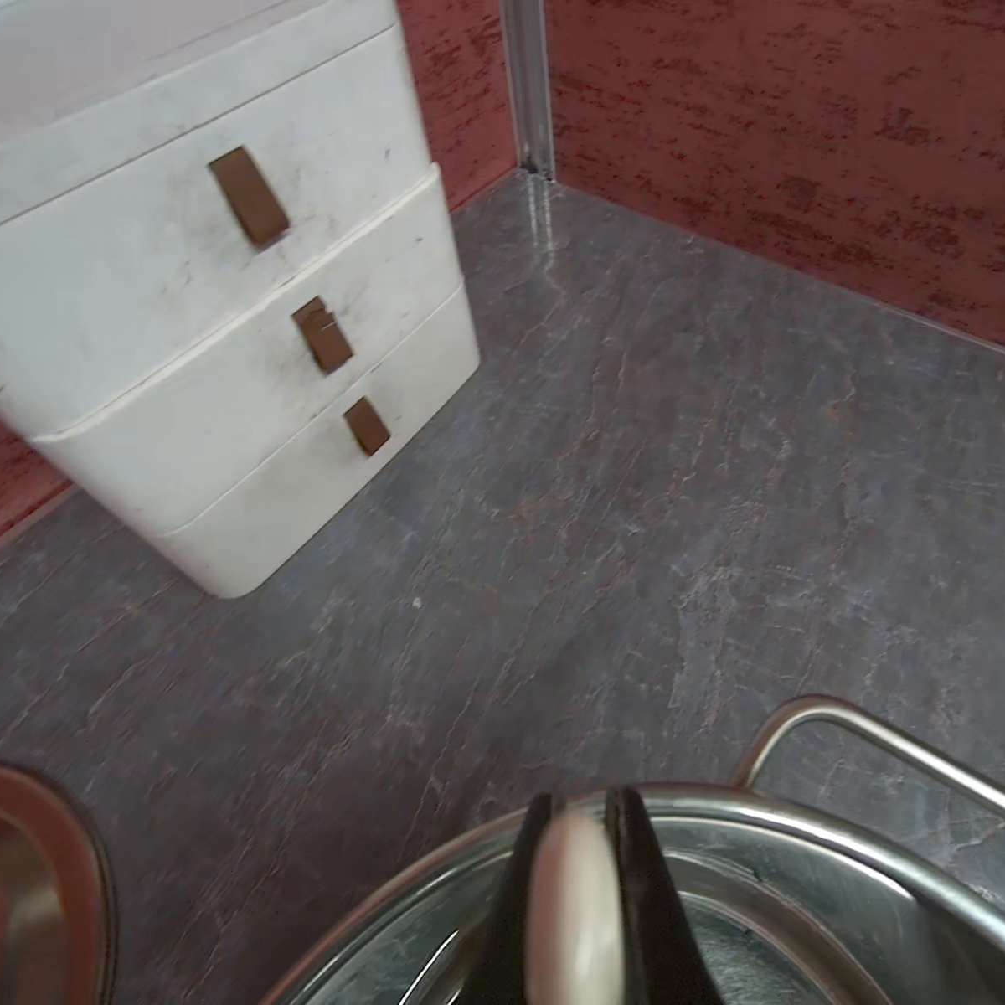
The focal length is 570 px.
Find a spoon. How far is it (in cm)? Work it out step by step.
Location: (572, 887)
Endpoints: (527, 906), (621, 906)
Size in the image = 621 − 527 = 94 px
Real size ≈ 1.1 cm
Depth = focal length × real size ÷ size in the image = 570 × 1.1 ÷ 94 = 6.7 cm
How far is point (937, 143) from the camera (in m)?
0.483
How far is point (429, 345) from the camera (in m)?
0.424
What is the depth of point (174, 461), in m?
0.297
